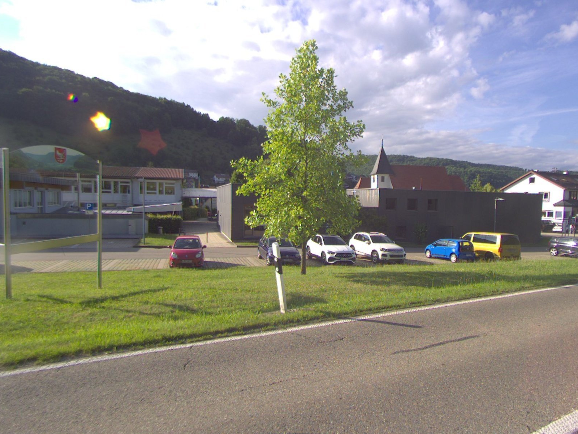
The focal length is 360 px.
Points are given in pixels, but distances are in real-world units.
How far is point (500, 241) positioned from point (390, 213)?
13693 mm

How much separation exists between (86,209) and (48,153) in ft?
78.6

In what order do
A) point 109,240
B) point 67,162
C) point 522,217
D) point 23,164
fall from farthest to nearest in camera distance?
point 522,217
point 109,240
point 67,162
point 23,164

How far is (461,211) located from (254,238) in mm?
23112

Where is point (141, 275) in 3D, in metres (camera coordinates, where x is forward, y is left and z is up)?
(12.94, 5.28, -2.02)

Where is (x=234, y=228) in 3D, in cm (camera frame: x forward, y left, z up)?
(3154, 480, -96)

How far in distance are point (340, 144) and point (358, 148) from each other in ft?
2.83

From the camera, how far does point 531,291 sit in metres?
7.31

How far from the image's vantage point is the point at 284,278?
10365 millimetres

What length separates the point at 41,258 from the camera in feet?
63.5

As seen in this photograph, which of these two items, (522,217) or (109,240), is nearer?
(109,240)

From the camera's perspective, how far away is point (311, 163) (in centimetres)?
1173

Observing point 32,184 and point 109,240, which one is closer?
point 109,240

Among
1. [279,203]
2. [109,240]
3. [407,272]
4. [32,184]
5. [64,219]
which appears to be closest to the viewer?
[407,272]

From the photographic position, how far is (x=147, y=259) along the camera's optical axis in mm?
19738

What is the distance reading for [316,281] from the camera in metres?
9.81

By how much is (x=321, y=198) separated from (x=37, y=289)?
339 inches

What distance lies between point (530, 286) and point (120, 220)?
1248 inches

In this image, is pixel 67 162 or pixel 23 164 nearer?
pixel 23 164

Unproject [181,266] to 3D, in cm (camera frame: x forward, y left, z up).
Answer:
(1700, 508, -225)

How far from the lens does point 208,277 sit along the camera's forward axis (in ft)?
40.5

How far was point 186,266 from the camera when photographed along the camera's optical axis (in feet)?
55.8

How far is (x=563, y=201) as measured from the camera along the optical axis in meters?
58.0
